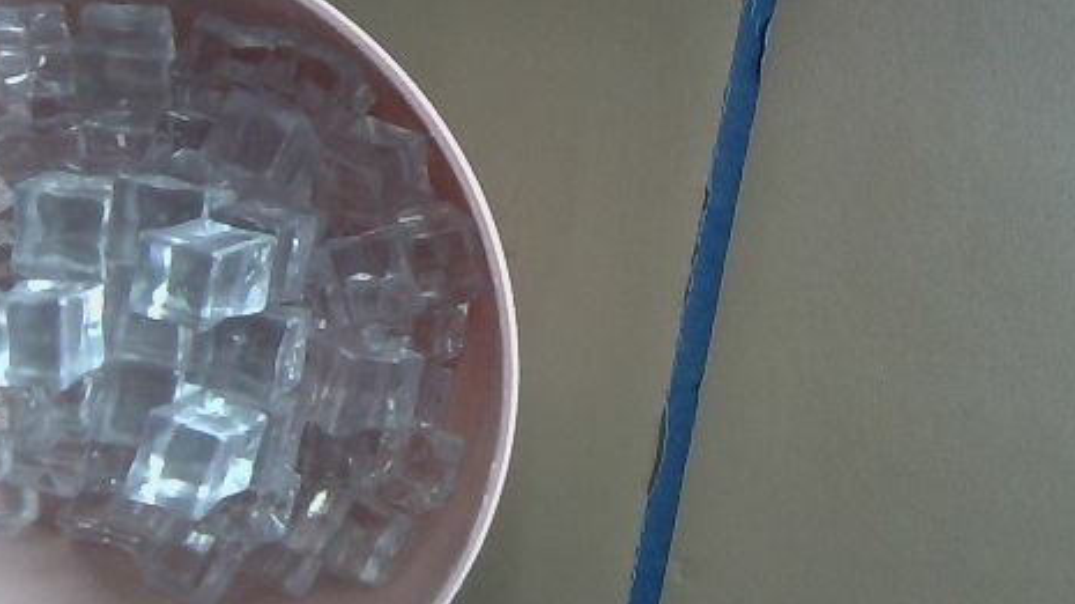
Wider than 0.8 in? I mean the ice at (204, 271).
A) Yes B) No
A
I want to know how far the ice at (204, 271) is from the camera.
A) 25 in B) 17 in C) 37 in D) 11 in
D
